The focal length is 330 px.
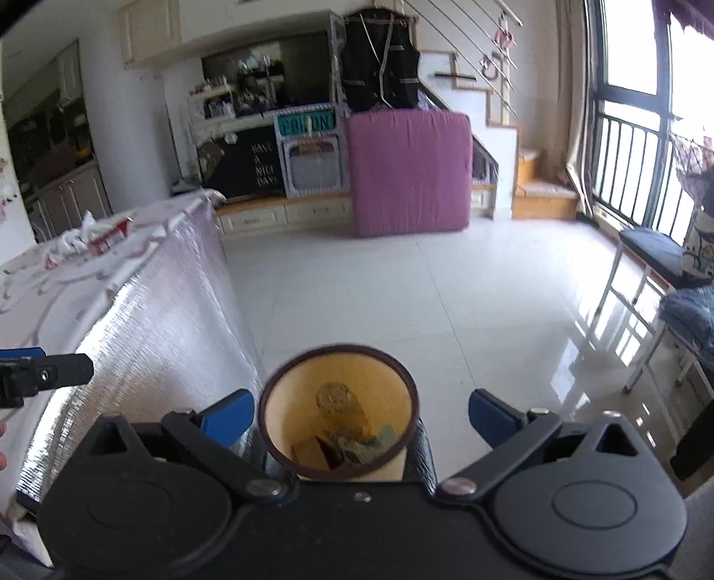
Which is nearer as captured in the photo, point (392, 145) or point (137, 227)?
point (137, 227)

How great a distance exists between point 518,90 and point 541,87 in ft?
0.722

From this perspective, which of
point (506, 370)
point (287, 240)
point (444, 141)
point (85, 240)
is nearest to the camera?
point (85, 240)

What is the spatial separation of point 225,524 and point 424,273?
168.8 centimetres

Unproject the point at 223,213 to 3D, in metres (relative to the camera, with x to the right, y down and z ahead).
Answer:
(-0.977, -0.667, 2.081)

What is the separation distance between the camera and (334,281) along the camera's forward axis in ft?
5.565

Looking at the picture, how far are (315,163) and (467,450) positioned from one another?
178.4cm

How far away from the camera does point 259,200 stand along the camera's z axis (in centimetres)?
210.4

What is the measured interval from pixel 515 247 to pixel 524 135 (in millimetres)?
1148

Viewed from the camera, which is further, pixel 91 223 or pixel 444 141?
pixel 444 141

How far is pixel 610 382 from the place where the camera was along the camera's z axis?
1.022m

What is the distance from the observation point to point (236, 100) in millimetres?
1764

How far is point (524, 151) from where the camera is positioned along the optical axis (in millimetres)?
2175

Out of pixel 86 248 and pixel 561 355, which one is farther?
pixel 561 355

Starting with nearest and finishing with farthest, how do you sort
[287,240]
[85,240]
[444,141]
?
[85,240] → [444,141] → [287,240]

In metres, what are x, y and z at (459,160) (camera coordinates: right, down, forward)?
(0.554, -0.873, 1.759)

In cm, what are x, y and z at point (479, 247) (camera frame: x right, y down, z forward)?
(67.6, -37.2, 188.1)

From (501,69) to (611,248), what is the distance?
1.403m

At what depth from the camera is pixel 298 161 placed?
6.243ft

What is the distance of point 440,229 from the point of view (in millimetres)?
2009

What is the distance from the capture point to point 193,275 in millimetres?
534

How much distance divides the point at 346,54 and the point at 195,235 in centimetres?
161.2

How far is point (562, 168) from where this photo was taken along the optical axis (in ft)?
7.212
